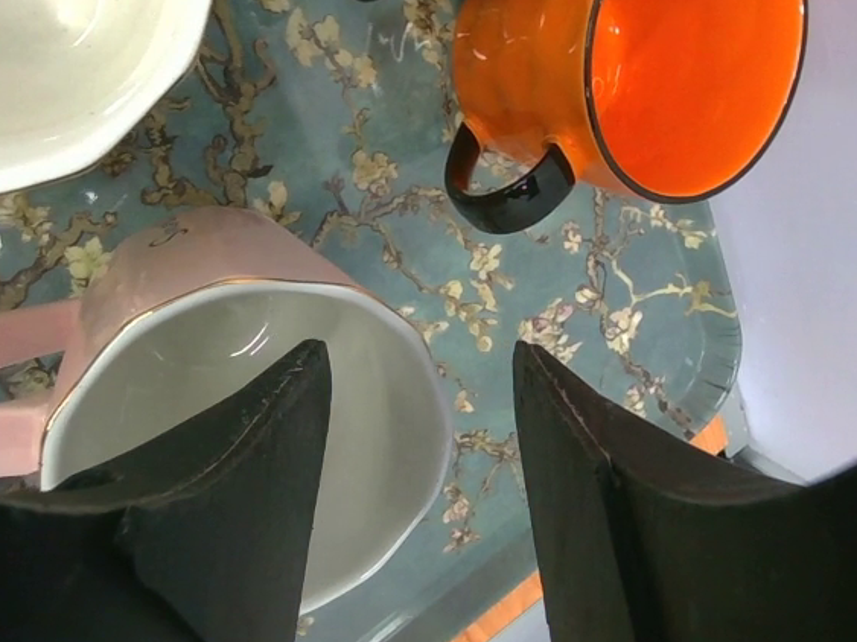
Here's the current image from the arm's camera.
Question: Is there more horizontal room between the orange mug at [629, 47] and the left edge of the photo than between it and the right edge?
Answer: yes

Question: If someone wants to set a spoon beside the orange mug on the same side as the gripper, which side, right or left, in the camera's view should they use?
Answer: left

